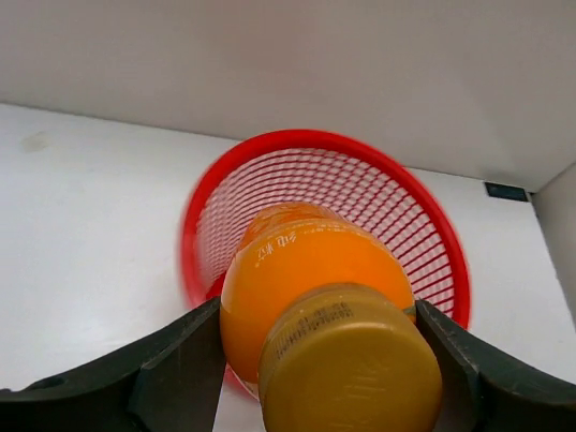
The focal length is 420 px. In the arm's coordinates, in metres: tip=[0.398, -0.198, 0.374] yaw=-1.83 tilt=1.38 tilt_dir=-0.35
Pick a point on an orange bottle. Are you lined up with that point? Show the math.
Orange bottle: at (316, 273)
Spot straight below the gripper: (319, 308)
Gap right in the image ≈ -0.015 m
Gap up in the image ≈ -0.005 m (as if seen from straight overhead; perspective puts the point's pixel above the landing spot)
Image right, in the arm's axes = (cos(yaw), sin(yaw)) = (cos(-1.83), sin(-1.83)) = (-0.256, -0.967)
Image up, in the arm's axes = (-sin(yaw), cos(yaw)) = (0.967, -0.256)
Move = gap right × image right + gap up × image up = -0.015 × (-0.256, -0.967) + (-0.005) × (0.967, -0.256) = (-0.001, 0.016) m
Goal = tip + move = (0.398, -0.198) + (-0.001, 0.016) = (0.397, -0.182) m
Length of the move = √((-0.001)² + 0.016²) = 0.016 m
Lined up (within 0.02 m)? 0.016 < 0.02, so yes
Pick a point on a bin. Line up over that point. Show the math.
Bin: at (434, 229)
Spot straight below the gripper: (319, 308)
Gap right in the image ≈ 0.197 m
Gap up in the image ≈ 0.181 m
Image right, in the arm's axes = (cos(yaw), sin(yaw)) = (cos(-1.83), sin(-1.83)) = (-0.256, -0.967)
Image up, in the arm's axes = (-sin(yaw), cos(yaw)) = (0.967, -0.256)
Move = gap right × image right + gap up × image up = 0.197 × (-0.256, -0.967) + 0.181 × (0.967, -0.256) = (0.125, -0.237) m
Goal = tip + move = (0.398, -0.198) + (0.125, -0.237) = (0.523, -0.435) m
Length of the move = √(0.125² + (-0.237)²) = 0.268 m
Lined up before the move (within 0.02 m)? 0.268 ≥ 0.02, so no
